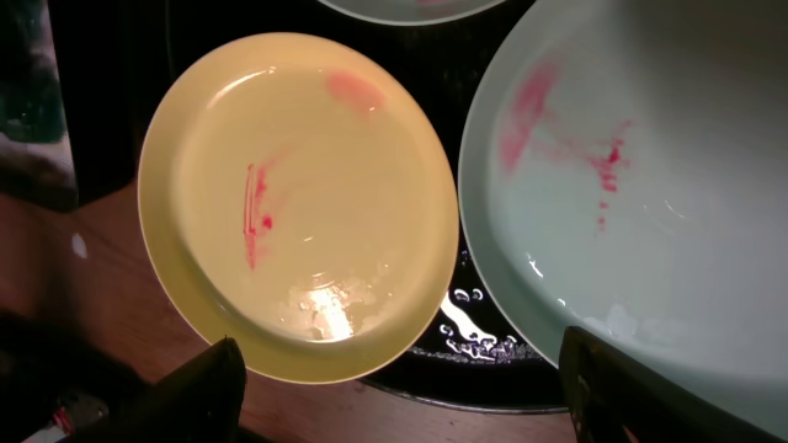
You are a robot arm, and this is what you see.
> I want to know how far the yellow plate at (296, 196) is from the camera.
Its depth is about 222mm.
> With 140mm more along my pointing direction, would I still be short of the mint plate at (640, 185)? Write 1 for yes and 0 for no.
0
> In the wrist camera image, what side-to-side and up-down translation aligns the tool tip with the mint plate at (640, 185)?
Move the gripper 102mm right and 16mm up.
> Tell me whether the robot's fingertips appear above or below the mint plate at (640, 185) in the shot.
The robot's fingertips appear below the mint plate at (640, 185) in the shot.
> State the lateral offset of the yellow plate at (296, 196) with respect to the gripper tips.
Best guess: 53mm left.
